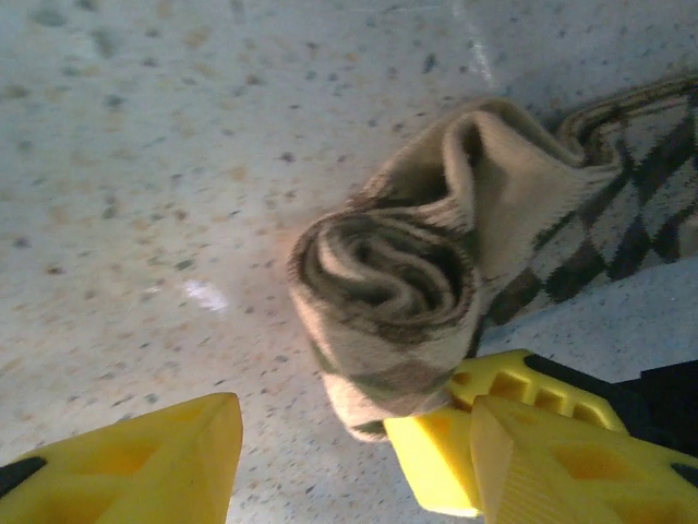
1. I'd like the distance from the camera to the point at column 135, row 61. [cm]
7 cm
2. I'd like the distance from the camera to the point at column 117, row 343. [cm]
10 cm
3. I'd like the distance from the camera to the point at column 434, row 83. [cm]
10 cm
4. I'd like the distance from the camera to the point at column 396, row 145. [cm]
11 cm
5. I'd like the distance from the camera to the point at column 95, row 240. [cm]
9 cm
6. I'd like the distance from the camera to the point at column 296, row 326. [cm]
13 cm
